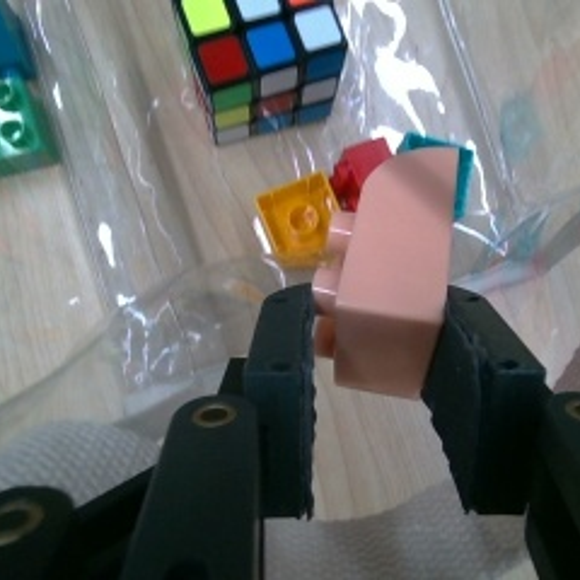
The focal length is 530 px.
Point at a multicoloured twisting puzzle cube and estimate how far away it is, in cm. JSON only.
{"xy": [262, 59], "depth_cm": 18.7}
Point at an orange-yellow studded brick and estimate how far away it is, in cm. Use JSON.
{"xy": [300, 218], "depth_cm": 22.3}
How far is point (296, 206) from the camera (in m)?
0.220
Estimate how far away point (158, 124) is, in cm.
23.7
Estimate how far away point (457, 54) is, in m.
0.262
